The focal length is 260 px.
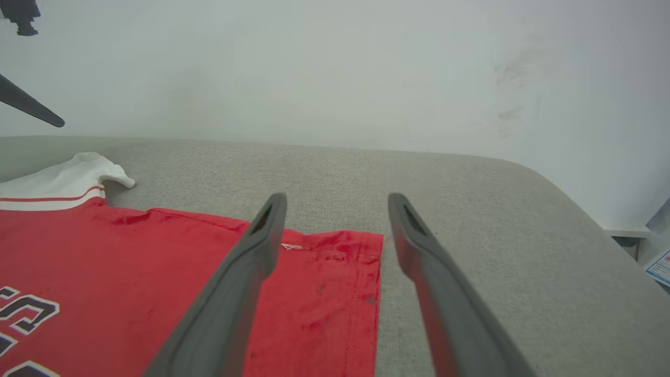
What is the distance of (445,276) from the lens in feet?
0.232

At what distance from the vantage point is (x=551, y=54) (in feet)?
1.481

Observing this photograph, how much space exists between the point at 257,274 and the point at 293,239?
16.7 cm

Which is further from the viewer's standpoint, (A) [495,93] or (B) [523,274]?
(A) [495,93]

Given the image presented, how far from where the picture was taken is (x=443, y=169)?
372mm

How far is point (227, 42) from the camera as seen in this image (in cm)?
50.9

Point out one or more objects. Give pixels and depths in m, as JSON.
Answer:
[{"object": "pale wall", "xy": [335, 67], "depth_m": 0.511}]

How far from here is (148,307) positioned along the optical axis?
0.605 feet

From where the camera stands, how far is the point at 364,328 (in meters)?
0.178

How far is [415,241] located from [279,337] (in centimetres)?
14.1

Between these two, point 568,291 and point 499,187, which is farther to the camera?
point 499,187

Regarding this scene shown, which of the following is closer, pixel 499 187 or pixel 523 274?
pixel 523 274

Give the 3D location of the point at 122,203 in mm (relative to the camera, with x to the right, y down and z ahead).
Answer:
(-240, 22, 284)

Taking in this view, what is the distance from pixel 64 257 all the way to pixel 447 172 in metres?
0.439

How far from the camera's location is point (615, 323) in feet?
0.617

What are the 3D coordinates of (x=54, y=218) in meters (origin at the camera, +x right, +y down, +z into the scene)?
(-0.292, 0.036, 0.255)

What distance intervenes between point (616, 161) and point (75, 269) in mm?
923

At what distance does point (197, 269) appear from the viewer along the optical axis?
0.213 m
